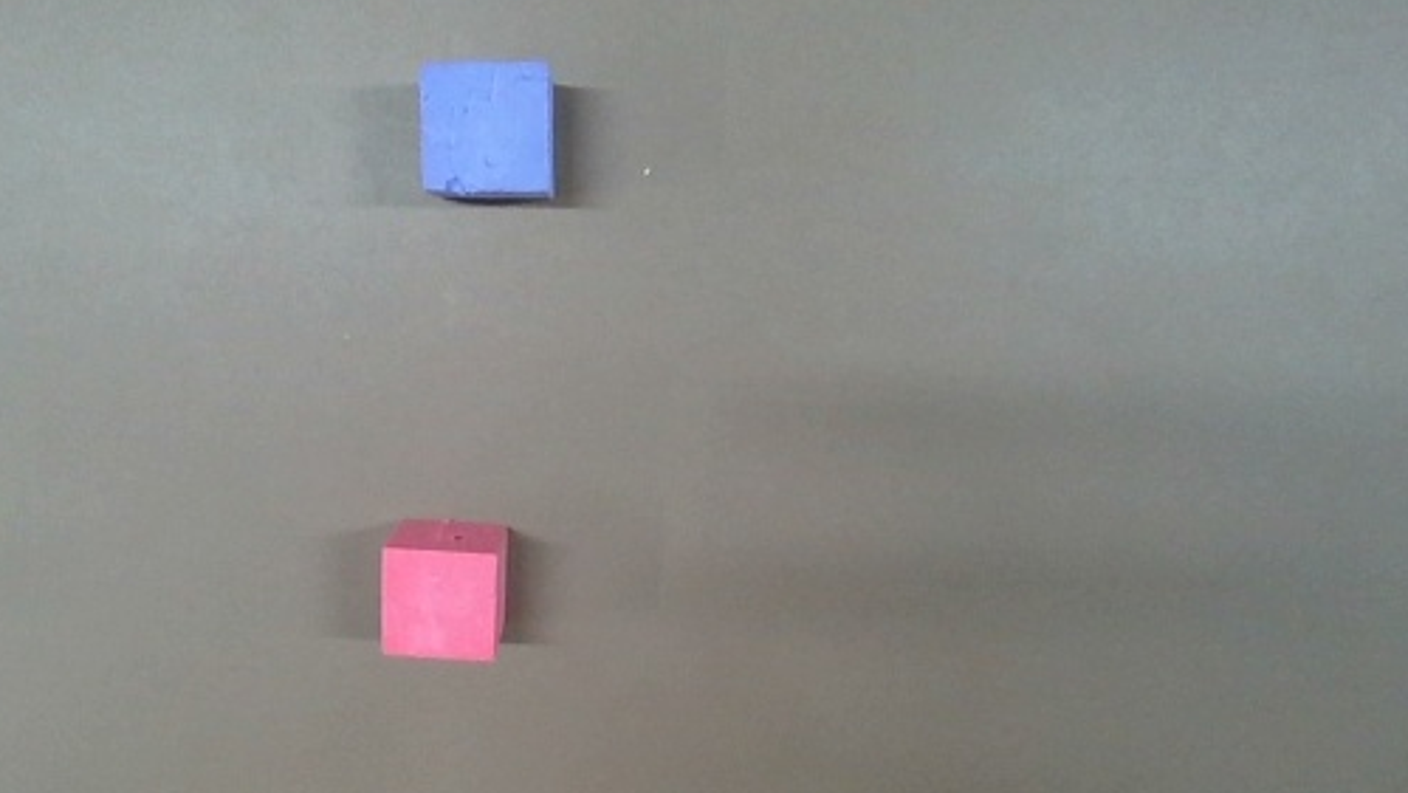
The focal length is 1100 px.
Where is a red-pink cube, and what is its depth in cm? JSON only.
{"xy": [438, 565], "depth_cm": 56.3}
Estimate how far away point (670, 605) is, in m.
0.627
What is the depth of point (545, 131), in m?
0.517
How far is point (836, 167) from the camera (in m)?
0.574
